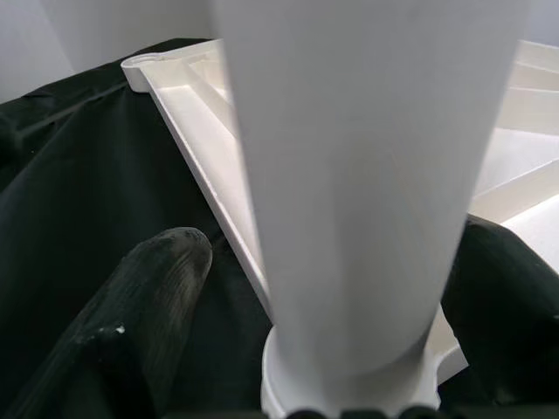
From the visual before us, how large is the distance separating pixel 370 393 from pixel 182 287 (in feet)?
0.146

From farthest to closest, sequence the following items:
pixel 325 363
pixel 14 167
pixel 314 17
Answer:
1. pixel 14 167
2. pixel 325 363
3. pixel 314 17

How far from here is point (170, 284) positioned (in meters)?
0.071

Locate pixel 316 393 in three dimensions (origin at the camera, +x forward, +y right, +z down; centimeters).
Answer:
(7.3, 0.8, 3.9)

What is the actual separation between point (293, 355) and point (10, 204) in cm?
23.2

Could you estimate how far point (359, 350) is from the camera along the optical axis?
0.215 feet

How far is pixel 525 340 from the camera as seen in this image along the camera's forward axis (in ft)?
0.197

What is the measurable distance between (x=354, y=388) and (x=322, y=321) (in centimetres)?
1.9

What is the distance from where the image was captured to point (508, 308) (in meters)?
0.063

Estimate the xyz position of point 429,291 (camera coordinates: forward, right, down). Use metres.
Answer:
(0.069, 0.029, 0.017)

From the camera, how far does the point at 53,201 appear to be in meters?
0.227

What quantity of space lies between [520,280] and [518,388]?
0.062 feet

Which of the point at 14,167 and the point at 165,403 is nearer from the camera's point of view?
the point at 165,403

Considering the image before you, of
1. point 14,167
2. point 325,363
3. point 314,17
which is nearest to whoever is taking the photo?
point 314,17

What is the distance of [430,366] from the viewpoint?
0.082 meters

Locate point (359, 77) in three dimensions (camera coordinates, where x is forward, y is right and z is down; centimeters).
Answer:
(5.2, 1.2, -1.9)

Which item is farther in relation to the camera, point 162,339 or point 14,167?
point 14,167

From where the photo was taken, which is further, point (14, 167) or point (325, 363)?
point (14, 167)

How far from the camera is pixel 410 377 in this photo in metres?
0.074

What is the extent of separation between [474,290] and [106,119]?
35.2 centimetres

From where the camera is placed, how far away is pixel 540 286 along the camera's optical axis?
0.060 m

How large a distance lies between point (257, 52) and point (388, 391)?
0.069 m

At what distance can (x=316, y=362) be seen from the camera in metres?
0.069
